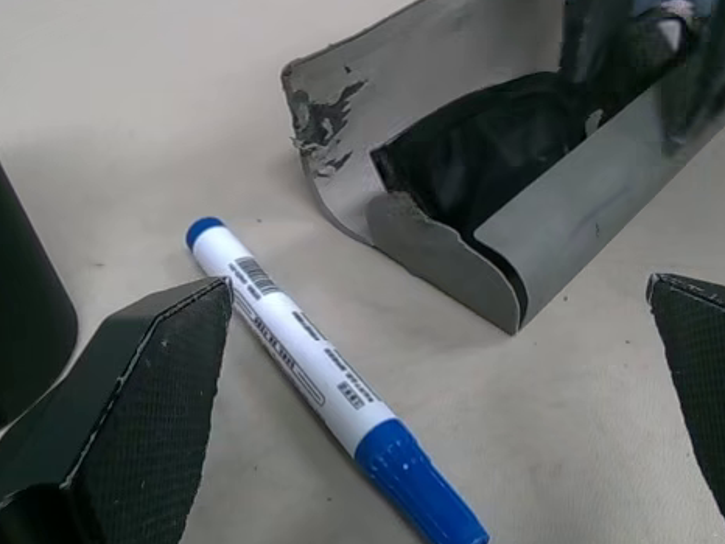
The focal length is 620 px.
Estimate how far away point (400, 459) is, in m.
0.133
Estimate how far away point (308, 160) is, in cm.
20.6
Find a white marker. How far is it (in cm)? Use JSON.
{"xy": [389, 454], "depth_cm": 13.4}
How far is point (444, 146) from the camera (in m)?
0.181
